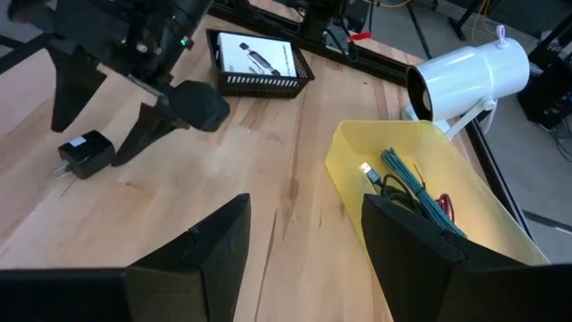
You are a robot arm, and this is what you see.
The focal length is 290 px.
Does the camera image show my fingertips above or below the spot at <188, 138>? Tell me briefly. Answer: The fingertips appear below the spot at <188, 138> in the camera image.
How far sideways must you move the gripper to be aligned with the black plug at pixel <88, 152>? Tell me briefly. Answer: From here, 204 mm left.
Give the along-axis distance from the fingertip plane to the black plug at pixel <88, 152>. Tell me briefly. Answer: 172 mm along the approach axis.
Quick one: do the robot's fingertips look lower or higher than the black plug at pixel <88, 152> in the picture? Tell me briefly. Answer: In the picture, the robot's fingertips appear lower than the black plug at pixel <88, 152>.
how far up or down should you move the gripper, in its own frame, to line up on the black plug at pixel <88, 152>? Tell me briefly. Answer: Move the gripper 38 mm down.
